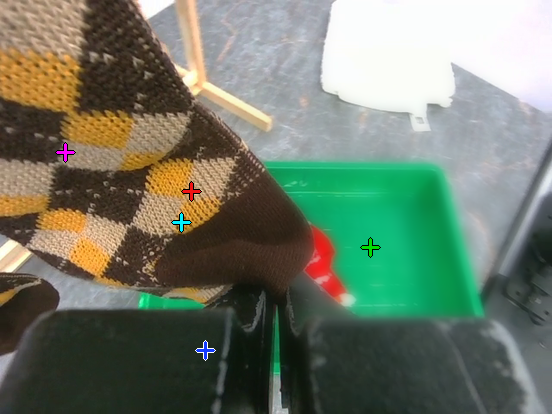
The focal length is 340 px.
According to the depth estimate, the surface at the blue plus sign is 3 centimetres from the camera.
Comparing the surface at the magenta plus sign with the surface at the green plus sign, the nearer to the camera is the surface at the magenta plus sign.
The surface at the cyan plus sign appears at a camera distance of 11 centimetres.
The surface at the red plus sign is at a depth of 10 centimetres.
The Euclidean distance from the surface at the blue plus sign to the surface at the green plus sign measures 44 centimetres.
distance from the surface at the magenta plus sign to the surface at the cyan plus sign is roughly 4 centimetres
